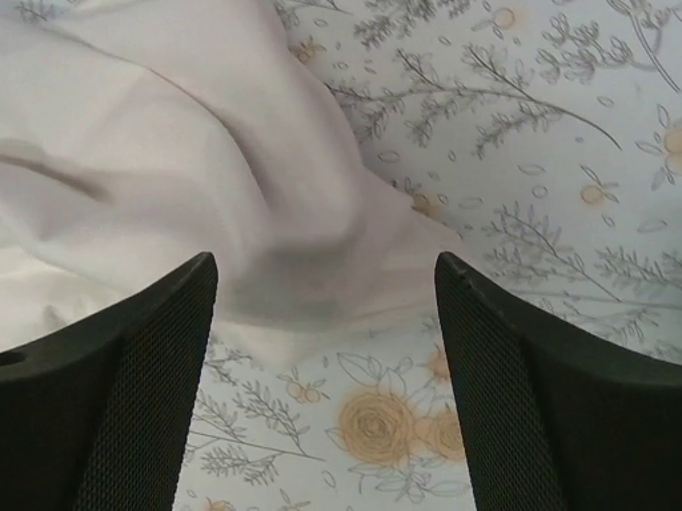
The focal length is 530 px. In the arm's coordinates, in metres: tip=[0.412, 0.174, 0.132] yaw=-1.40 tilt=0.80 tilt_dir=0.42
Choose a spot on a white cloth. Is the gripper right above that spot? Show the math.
White cloth: pixel (123, 139)
Where the gripper would land: (350, 242)
Gap right in the image ≈ -0.106 m
Gap up in the image ≈ 0.037 m
Image right, in the arm's axes = (cos(yaw), sin(yaw)) = (cos(-1.40), sin(-1.40)) = (0.170, -0.985)
Image up, in the arm's axes = (-sin(yaw), cos(yaw)) = (0.985, 0.170)
Move = gap right * image right + gap up * image up = -0.106 * (0.170, -0.985) + 0.037 * (0.985, 0.170) = (0.018, 0.111) m
Goal = tip + move = (0.412, 0.174) + (0.018, 0.111) = (0.430, 0.285) m
Distance to move = sqrt(0.018^2 + 0.111^2) = 0.112 m
Lined up (within 0.02 m)? 0.112 >= 0.02, so no
